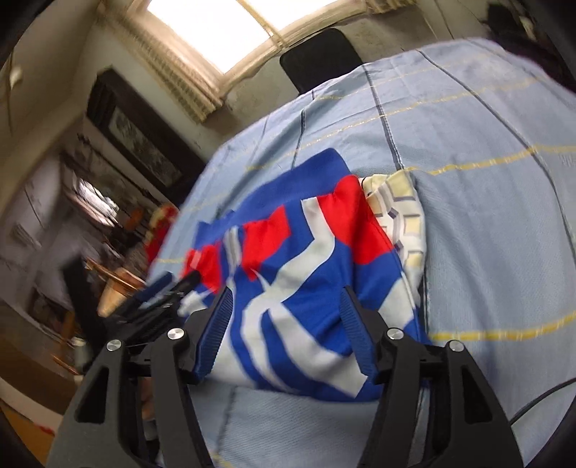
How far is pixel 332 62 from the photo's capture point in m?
0.923

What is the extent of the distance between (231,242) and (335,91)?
40.9cm

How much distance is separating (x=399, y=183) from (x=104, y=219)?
13.776 ft

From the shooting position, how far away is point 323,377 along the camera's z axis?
12.0 centimetres

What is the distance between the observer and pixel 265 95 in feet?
4.019

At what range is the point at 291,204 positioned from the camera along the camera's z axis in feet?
0.653

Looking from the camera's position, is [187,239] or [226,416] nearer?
[226,416]

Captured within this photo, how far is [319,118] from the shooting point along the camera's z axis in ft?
1.324

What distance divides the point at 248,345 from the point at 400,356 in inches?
4.85

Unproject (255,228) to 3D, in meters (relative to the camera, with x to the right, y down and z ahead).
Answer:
(-0.029, -0.008, 0.216)

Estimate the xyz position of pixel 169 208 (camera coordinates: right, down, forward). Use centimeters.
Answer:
(-88.3, -20.7, 151.9)

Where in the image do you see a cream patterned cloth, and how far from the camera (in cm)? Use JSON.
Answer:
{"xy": [399, 213], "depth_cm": 15.9}

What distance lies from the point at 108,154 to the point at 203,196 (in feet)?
6.557

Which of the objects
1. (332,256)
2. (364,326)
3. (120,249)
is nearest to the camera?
(364,326)

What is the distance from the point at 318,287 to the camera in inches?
5.83

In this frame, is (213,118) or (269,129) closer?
(269,129)

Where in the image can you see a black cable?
(539, 399)

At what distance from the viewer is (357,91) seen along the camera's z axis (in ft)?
1.250

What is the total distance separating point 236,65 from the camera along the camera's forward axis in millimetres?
1119
